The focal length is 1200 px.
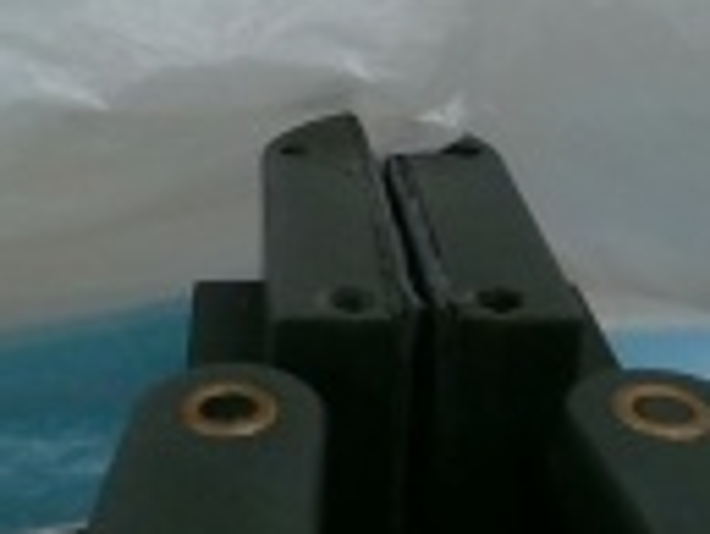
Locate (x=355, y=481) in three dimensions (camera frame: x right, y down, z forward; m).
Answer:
(0.000, 0.014, 0.081)

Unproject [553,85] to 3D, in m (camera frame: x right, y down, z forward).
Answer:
(0.021, -0.019, 0.127)

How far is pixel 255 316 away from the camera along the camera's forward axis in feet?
0.293

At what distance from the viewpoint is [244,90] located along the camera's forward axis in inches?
4.61

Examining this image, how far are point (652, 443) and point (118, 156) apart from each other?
0.068 meters

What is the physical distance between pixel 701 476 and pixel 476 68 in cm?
6.4

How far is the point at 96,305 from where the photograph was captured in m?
0.130

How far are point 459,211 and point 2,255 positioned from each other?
0.185 feet

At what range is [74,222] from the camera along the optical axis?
0.124m

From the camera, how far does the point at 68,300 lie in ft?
0.424

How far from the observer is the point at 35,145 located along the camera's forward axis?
11.8cm

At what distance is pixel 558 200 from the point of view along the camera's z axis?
0.438 ft

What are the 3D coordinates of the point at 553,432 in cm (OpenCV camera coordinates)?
(1.2, 1.0, 7.4)

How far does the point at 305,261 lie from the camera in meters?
0.084

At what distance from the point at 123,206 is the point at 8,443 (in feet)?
0.105

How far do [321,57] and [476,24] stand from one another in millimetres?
16

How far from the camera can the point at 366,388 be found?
7.9 centimetres

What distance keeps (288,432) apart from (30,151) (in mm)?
61
